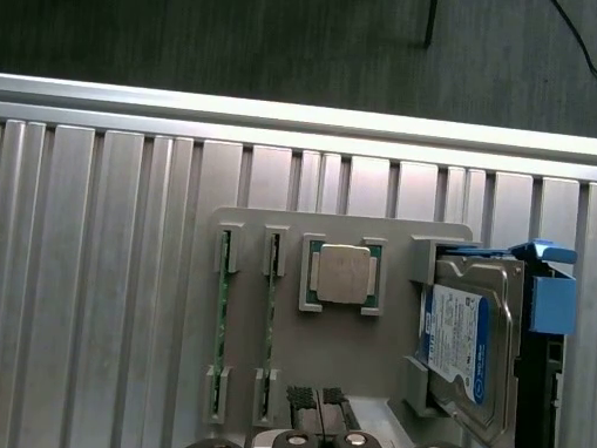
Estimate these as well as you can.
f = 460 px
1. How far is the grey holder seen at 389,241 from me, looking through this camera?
around 14.4 in
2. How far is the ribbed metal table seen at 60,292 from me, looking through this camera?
around 14.1 in
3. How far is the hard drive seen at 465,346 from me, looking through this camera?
around 10.7 in
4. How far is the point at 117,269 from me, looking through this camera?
around 14.2 in
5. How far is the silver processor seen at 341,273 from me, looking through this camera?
around 13.7 in
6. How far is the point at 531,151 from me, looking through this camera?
around 15.1 in
